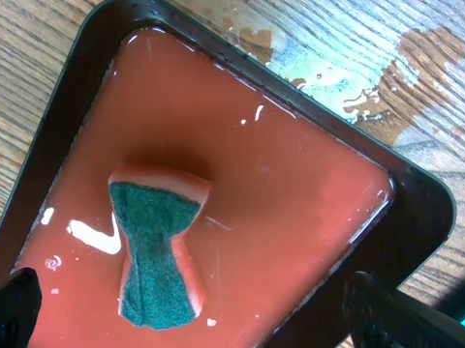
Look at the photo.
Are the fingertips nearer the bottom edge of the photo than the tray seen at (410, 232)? yes
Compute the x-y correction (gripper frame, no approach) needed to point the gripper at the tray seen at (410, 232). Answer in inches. 5.0 in to the right and 1.5 in down
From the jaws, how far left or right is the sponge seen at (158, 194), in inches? 0.7 in to the left
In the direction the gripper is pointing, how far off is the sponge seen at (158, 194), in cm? 6.8 cm
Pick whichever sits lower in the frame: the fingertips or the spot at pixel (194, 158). the fingertips
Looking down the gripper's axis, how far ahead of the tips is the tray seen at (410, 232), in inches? 3.0 in
